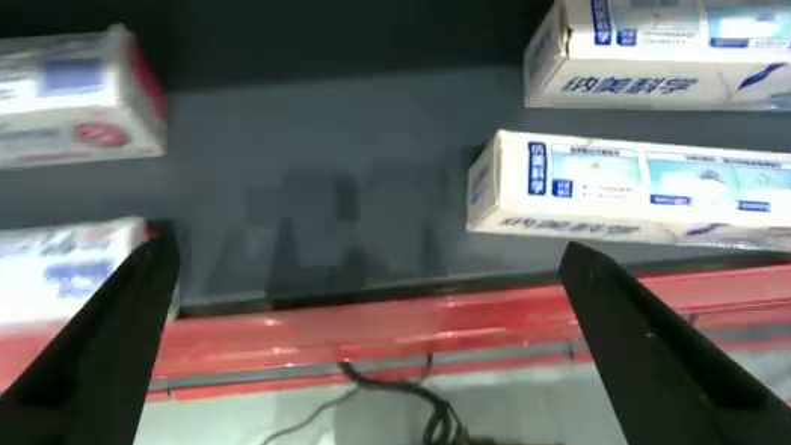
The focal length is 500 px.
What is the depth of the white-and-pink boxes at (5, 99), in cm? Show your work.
Real size ≈ 6.8 cm
Edge pixels: (1, 40), (11, 166)
Size in pixels = √((11 − 1)² + (166 − 40)²) = 126 px
Distance = focal length × real size ÷ size in pixels = 500 × 6.8 ÷ 126 = 27.0 cm
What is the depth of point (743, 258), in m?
0.281
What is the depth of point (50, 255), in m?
0.229
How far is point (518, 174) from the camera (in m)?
0.239
